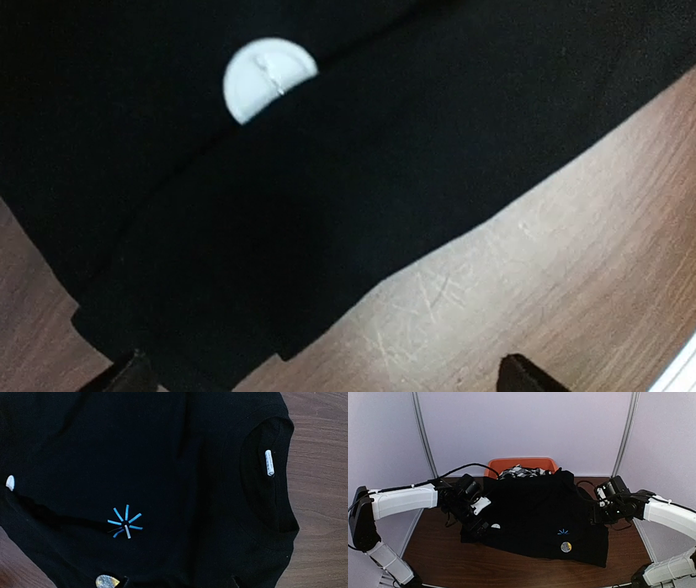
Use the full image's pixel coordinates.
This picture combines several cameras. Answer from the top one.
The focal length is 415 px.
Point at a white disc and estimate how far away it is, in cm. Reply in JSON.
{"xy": [270, 80], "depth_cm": 17.8}
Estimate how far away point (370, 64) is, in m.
0.176
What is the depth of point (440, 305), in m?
0.187
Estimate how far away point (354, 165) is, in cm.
17.9
